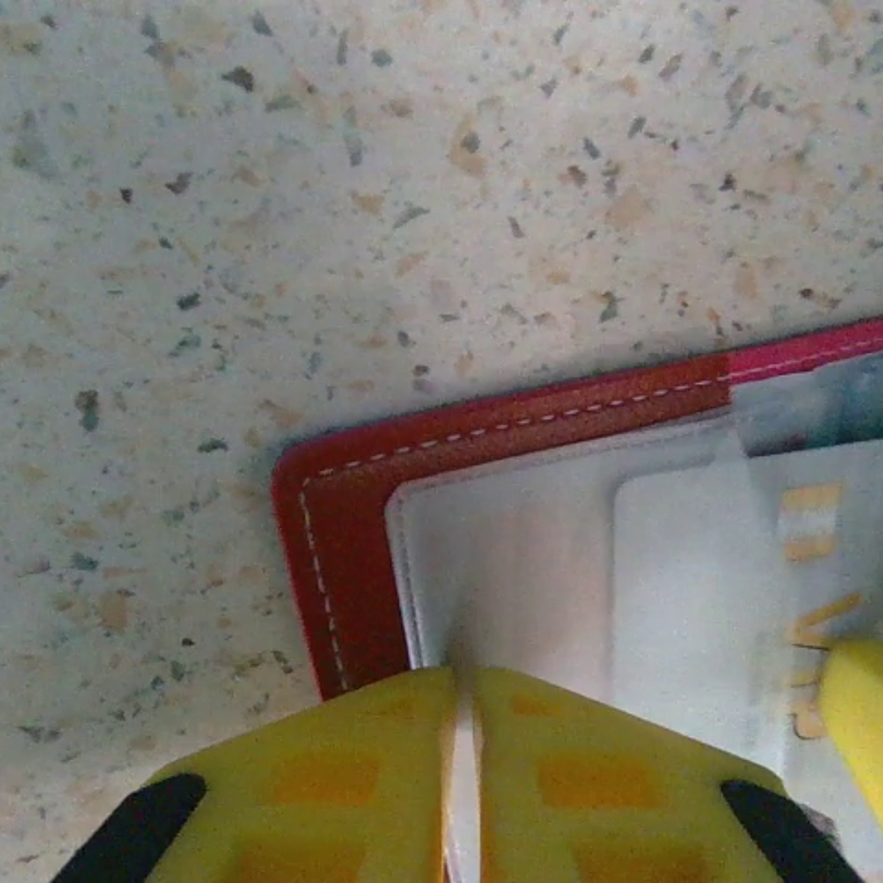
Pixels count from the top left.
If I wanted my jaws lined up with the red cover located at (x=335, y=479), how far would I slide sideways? 0.6in left
